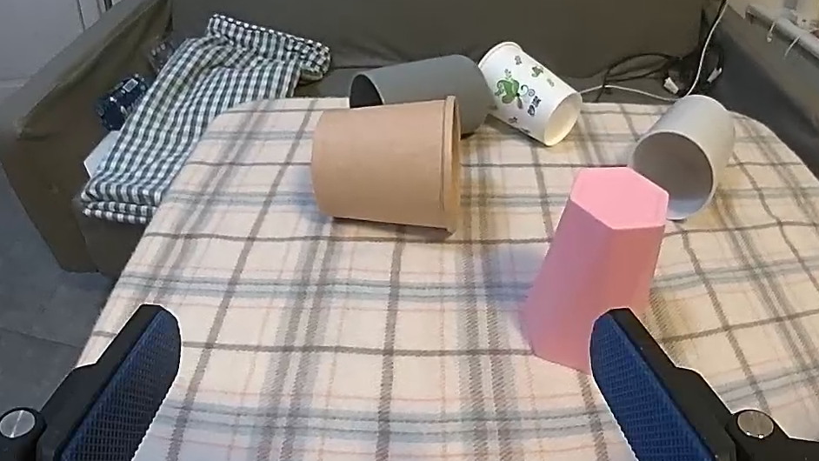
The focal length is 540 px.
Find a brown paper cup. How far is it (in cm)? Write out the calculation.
Pixel: (382, 162)
Edges: (311, 164), (459, 164)
Span in the image = 459 - 311 = 148 px
Physical span ≈ 9.1 cm
Distance = focal length · physical span / span in the image = 540 · 9.1 / 148 = 33.2 cm
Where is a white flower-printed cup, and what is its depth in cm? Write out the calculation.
Pixel: (531, 99)
Edges: (480, 60), (570, 131)
Span in the image = √((570 - 480)² + (131 - 60)²) = 115 px
Physical span ≈ 10.0 cm
Distance = focal length · physical span / span in the image = 540 · 10.0 / 115 = 47.0 cm
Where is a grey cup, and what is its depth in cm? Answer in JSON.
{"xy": [449, 76], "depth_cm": 42.6}
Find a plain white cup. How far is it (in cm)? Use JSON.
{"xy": [671, 158], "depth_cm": 36.7}
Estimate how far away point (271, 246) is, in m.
0.347
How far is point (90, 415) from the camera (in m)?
0.069
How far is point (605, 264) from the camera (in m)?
0.225
